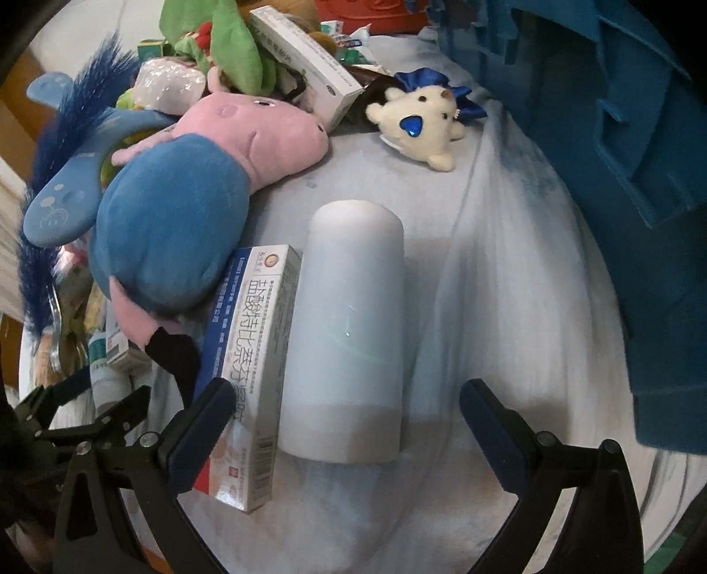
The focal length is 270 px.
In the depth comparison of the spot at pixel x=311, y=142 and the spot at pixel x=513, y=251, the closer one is the spot at pixel x=513, y=251.
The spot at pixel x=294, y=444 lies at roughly 0.076 m from the camera.
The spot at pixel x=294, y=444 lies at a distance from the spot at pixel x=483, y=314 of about 0.085 m.
